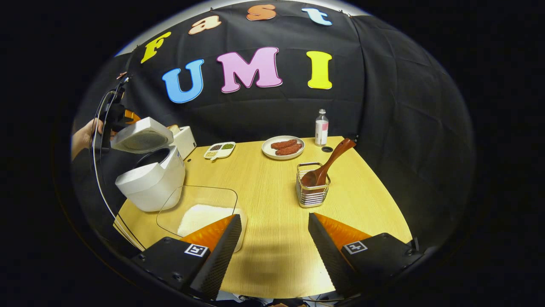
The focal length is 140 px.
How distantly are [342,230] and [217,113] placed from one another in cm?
86.5

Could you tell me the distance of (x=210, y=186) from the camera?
0.469 metres

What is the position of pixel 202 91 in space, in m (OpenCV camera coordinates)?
(-0.433, -0.449, 0.657)

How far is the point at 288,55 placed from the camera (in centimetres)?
57.1

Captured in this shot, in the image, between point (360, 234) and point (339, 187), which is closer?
point (360, 234)

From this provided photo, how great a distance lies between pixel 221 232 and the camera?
98 mm

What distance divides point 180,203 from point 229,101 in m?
0.663

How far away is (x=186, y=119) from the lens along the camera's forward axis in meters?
0.743

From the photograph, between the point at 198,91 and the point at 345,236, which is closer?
the point at 345,236

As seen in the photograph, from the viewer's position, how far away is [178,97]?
25.05 inches

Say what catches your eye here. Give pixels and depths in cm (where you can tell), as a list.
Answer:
- chopstick holder (313, 185): 32.4 cm
- wooden spoon (325, 166): 31.6 cm
- rice cooker (149, 177)

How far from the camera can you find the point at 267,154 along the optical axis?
0.602 m

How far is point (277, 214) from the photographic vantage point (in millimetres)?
343

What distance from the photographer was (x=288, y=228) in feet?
0.973

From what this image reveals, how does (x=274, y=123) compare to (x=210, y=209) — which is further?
(x=274, y=123)

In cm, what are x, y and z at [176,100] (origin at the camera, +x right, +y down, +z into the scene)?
(-63.7, -41.6, 64.3)

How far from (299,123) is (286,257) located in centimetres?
80.1

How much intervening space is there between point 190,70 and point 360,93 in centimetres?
114.1
